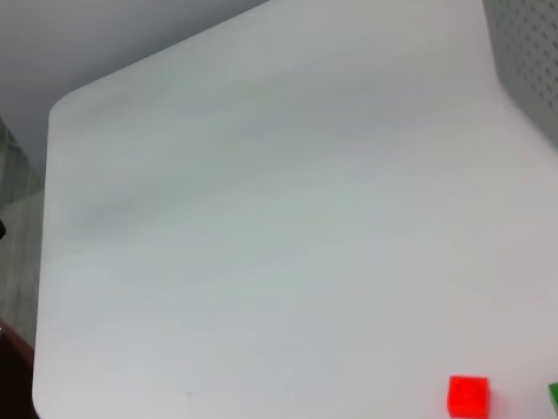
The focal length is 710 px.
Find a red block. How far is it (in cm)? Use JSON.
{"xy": [467, 392], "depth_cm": 30.3}
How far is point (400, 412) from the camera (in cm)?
31.9
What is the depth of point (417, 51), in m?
0.522
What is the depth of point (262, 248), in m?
0.434
